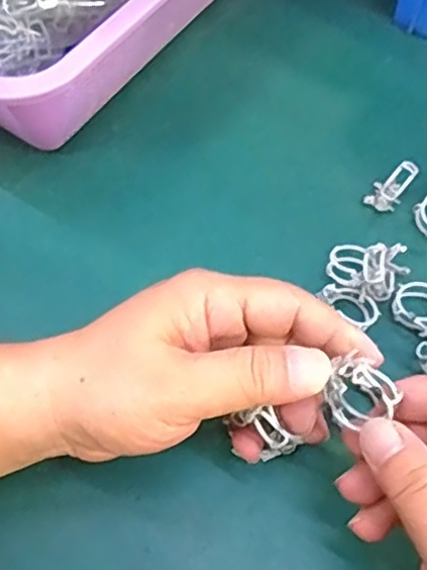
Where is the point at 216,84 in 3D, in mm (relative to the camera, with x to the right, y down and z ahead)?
(1, -128, 402)

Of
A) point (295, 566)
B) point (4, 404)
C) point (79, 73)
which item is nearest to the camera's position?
point (4, 404)

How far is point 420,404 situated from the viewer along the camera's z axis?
0.22m

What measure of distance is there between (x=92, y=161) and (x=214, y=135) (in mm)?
76

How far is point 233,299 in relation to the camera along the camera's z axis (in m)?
0.23

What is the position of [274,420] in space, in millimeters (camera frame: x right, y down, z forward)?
(23, 51, 237)

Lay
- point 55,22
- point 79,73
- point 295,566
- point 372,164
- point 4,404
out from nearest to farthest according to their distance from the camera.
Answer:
point 4,404, point 295,566, point 79,73, point 55,22, point 372,164

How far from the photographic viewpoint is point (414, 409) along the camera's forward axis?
226 mm

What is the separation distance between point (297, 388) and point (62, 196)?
0.664ft

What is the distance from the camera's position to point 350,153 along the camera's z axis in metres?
0.38

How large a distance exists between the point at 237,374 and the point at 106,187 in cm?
18.6

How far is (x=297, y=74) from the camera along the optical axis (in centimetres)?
41.0

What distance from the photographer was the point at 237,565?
0.873ft

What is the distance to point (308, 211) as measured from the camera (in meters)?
0.36

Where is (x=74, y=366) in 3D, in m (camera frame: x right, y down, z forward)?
(-0.050, 0.029, 0.222)

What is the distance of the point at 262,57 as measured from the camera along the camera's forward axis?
416mm

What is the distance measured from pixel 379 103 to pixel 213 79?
105 millimetres

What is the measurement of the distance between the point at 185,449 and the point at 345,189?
6.95 inches

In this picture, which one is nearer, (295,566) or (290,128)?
(295,566)

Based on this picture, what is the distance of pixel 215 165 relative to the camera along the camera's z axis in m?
0.37

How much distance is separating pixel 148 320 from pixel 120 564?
11.5 centimetres

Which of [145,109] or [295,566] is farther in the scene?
[145,109]
